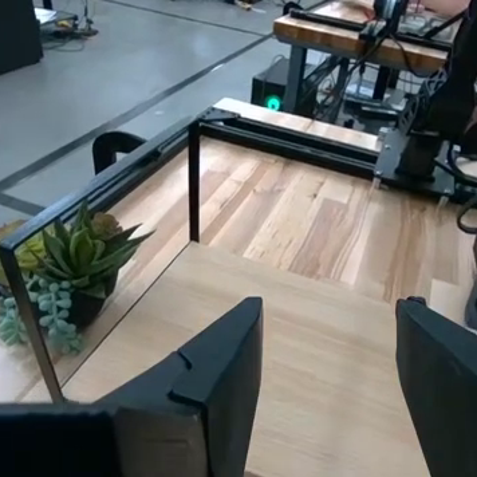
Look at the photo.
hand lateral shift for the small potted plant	19.1 cm left.
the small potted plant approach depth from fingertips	22.4 cm.
